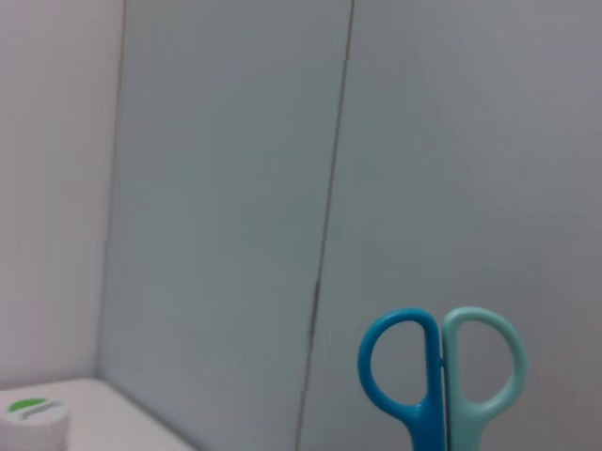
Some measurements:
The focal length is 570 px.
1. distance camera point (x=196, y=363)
25.3 in
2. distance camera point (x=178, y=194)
26.6 in
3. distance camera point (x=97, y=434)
24.4 in
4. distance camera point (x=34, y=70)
27.9 in
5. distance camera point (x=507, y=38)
15.3 in
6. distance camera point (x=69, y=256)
30.3 in
